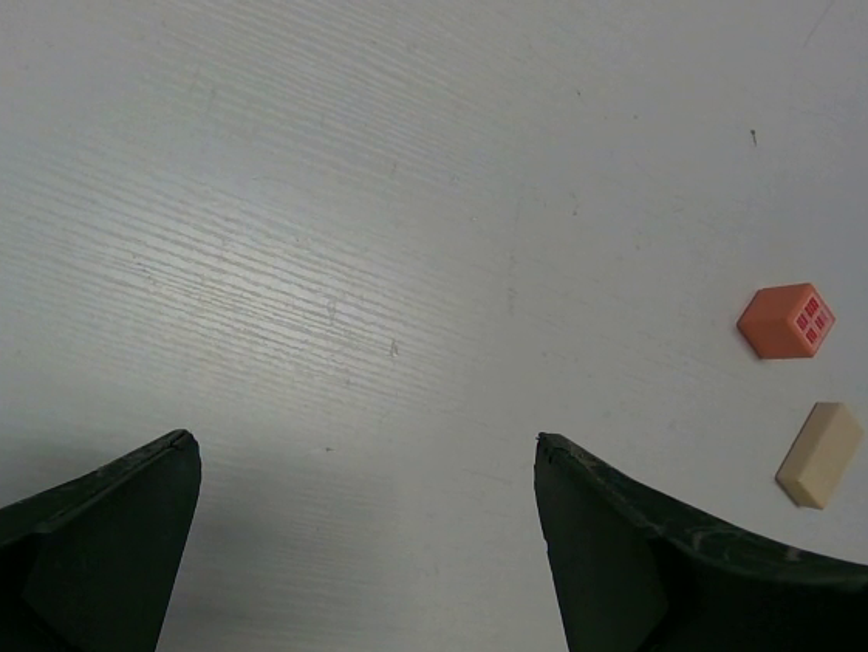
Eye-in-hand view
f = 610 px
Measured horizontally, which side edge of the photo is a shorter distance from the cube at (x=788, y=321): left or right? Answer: Right.
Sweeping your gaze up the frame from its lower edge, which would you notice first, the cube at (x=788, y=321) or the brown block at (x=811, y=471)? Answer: The brown block.
